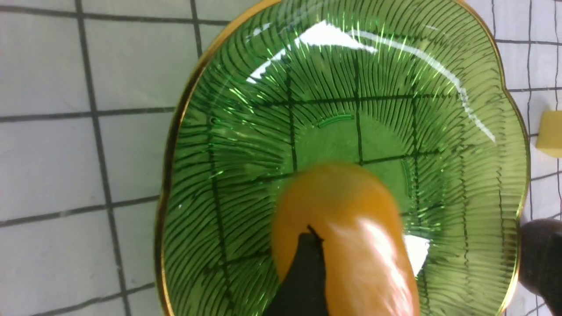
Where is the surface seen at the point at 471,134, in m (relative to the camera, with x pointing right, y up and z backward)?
(0.123, 0.019, -0.261)

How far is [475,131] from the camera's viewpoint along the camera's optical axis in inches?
10.28

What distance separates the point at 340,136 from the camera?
0.746 feet

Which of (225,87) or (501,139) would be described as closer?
(225,87)

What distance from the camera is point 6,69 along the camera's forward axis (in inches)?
6.06

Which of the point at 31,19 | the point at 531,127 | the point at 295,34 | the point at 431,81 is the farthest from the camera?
the point at 531,127

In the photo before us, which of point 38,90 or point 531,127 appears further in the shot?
point 531,127

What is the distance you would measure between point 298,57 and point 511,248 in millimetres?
186

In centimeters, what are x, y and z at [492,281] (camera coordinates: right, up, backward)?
(13.5, -7.6, -25.7)

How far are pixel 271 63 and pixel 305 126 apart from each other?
40 millimetres

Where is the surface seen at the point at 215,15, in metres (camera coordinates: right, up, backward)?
(-0.033, 0.072, -0.195)

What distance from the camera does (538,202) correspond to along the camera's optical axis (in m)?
0.365

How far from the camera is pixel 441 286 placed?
0.263 meters

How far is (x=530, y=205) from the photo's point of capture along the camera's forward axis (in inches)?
14.05

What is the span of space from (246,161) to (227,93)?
0.034m

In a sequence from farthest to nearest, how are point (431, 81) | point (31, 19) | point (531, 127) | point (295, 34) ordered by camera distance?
point (531, 127) → point (431, 81) → point (295, 34) → point (31, 19)

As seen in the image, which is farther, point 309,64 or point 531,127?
point 531,127

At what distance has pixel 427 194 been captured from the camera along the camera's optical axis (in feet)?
0.868

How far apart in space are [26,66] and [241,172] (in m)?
0.099

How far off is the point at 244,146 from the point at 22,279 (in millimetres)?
108

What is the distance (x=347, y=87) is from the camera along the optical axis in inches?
8.75

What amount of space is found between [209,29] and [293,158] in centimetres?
7.7

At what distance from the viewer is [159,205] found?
175 millimetres
